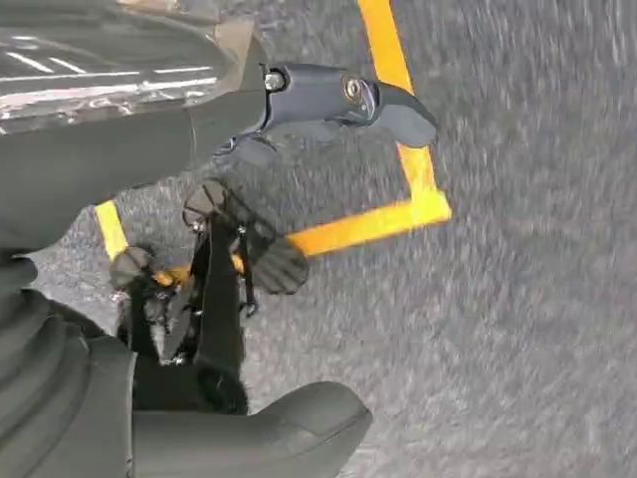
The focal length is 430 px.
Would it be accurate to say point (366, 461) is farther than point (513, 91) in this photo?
Yes

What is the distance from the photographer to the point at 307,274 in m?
0.597

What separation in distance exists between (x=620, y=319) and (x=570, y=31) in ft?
1.210

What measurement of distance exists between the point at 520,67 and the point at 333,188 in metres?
0.257

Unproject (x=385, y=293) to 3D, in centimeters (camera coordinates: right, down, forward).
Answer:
(9.2, 7.5, 59.1)

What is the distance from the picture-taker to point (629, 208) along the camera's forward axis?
0.512 metres

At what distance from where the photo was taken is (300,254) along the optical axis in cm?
58.9

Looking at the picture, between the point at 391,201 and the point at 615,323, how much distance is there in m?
0.342

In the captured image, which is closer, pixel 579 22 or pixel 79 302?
pixel 579 22

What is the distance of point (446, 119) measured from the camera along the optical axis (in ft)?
1.674

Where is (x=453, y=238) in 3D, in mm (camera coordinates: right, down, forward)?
(174, 0, 553)

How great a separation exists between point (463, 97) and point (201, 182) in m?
0.347

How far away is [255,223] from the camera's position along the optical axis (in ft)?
1.919

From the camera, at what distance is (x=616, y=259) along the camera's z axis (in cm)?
53.3

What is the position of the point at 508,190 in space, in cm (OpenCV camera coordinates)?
(23.4, -5.9, 52.5)

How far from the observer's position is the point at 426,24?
18.94 inches

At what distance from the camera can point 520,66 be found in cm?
48.0

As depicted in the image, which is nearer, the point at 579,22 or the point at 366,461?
the point at 579,22

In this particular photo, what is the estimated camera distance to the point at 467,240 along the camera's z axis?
0.552 metres

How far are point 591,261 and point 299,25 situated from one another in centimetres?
46.5

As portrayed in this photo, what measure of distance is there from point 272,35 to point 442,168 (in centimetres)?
25.8
